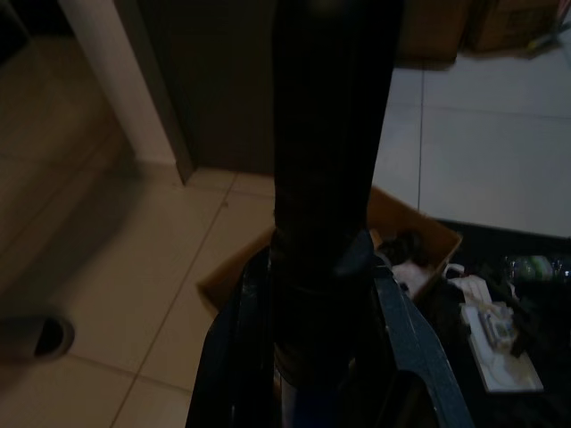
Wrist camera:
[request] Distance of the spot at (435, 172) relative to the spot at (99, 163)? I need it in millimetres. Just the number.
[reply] 918
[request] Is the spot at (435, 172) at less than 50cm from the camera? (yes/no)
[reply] No
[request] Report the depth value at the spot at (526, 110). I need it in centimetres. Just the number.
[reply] 103.9
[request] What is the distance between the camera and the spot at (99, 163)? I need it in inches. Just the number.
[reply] 39.2
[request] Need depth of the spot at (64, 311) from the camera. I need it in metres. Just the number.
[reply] 0.760
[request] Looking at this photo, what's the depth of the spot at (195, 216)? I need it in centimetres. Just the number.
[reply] 86.5
